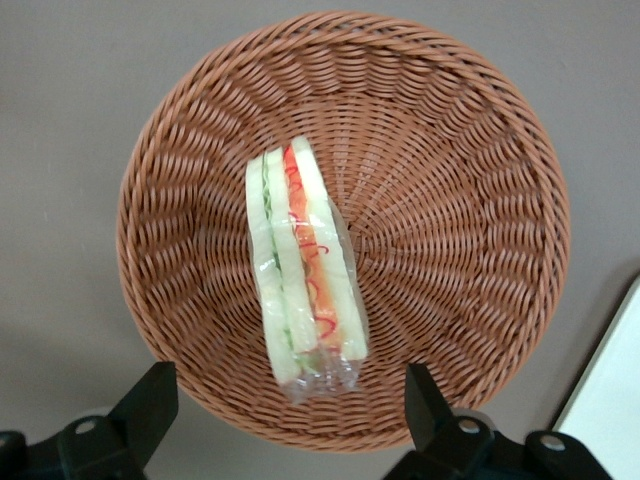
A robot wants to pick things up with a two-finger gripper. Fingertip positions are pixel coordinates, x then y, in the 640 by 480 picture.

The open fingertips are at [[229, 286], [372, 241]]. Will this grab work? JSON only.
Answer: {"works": true}

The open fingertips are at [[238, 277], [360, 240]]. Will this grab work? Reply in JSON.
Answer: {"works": true}

